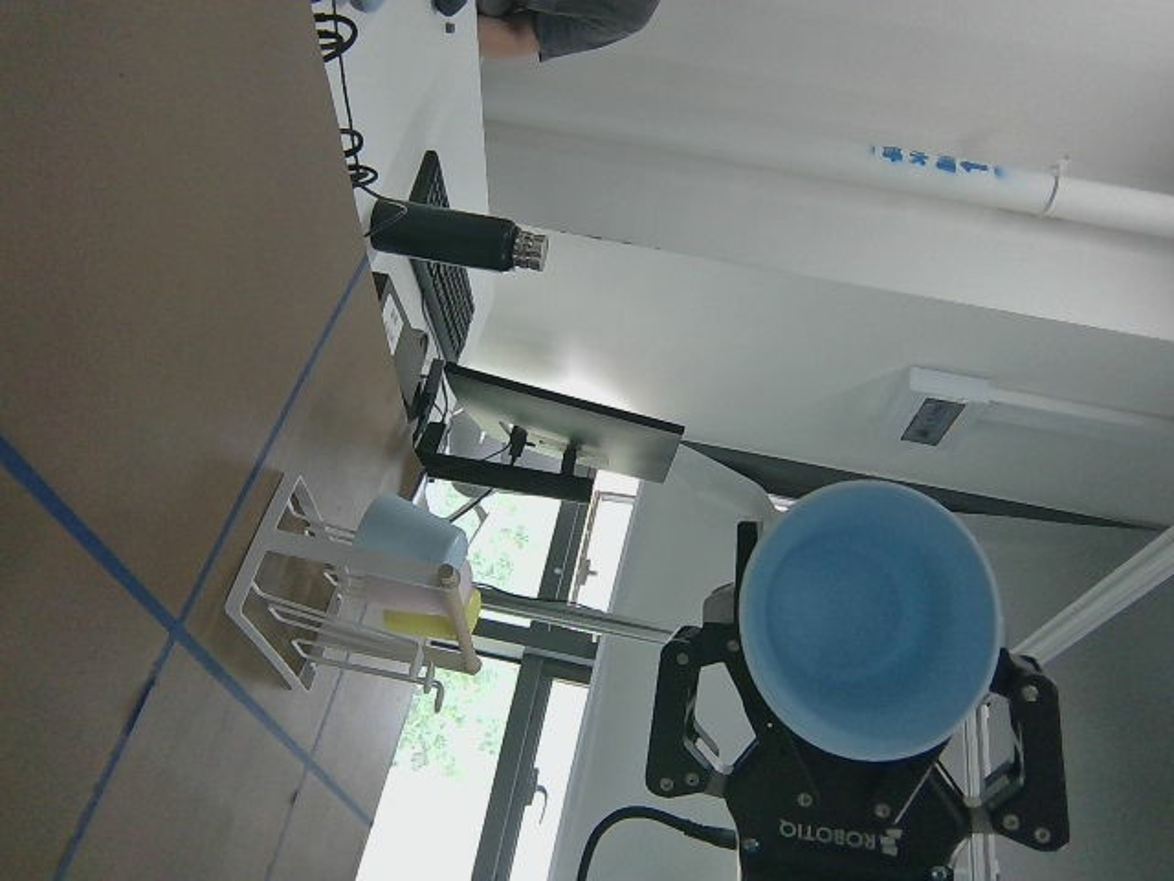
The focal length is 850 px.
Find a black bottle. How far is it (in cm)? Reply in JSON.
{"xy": [406, 228], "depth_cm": 108.7}
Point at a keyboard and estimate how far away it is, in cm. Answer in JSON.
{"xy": [446, 292], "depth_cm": 151.2}
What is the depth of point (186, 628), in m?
0.606
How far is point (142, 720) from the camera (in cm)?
57.1
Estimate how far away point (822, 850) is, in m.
0.259
